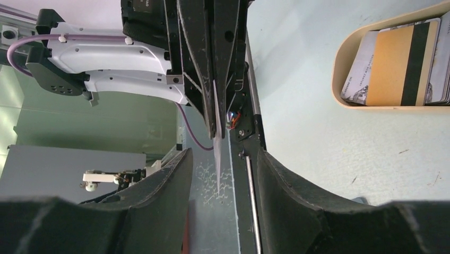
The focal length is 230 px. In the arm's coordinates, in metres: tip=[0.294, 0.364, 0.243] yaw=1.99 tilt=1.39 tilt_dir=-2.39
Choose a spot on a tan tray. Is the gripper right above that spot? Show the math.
Tan tray: pixel (346, 55)
Spot straight below the gripper: (398, 171)
Error right in the picture ≈ -0.016 m
Error up in the picture ≈ 0.152 m
Picture right, in the arm's axes = (cos(yaw), sin(yaw)) = (cos(1.99), sin(1.99)) = (-0.407, 0.913)
Picture up, in the arm's axes = (-sin(yaw), cos(yaw)) = (-0.913, -0.407)
Move = error right × picture right + error up × picture up = -0.016 × (-0.407, 0.913) + 0.152 × (-0.913, -0.407) = (-0.132, -0.076) m
Goal = tip + move = (0.294, 0.364) + (-0.132, -0.076) = (0.162, 0.288) m
Distance to move = √((-0.132)² + (-0.076)²) = 0.152 m
Lined up (within 0.02 m)? 0.152 ≥ 0.02, so no
